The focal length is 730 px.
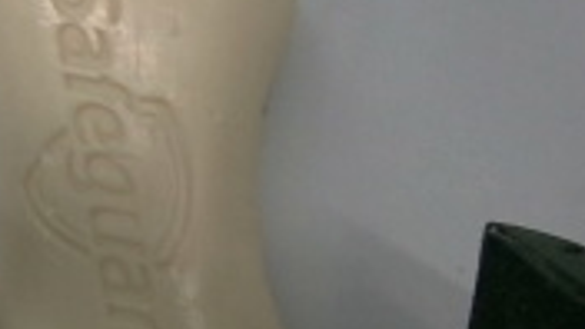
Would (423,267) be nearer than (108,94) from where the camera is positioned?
No

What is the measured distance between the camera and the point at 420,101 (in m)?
0.137

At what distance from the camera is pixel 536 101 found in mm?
140

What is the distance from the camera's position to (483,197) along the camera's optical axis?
0.449 feet

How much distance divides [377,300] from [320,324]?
1.1cm

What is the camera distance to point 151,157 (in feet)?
0.316

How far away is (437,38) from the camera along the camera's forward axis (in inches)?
5.43

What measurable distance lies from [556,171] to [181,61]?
75 millimetres

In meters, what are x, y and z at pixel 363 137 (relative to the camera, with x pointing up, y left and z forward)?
(0.005, -0.012, 0.134)

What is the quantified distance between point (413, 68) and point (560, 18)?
2.7 cm

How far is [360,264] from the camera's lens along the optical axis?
0.434 feet

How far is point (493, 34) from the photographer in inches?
5.50

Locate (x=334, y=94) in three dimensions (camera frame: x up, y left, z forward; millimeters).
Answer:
(12, -7, 134)

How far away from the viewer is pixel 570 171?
0.459ft

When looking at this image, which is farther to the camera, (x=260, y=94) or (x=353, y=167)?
(x=353, y=167)

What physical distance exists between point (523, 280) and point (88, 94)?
0.192ft

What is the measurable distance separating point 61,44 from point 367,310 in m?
0.071

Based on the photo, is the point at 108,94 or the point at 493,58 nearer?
the point at 108,94

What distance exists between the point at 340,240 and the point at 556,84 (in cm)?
4.7

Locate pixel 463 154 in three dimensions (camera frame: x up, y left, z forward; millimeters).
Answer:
(1, -29, 137)

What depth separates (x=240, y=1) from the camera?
10.4 cm
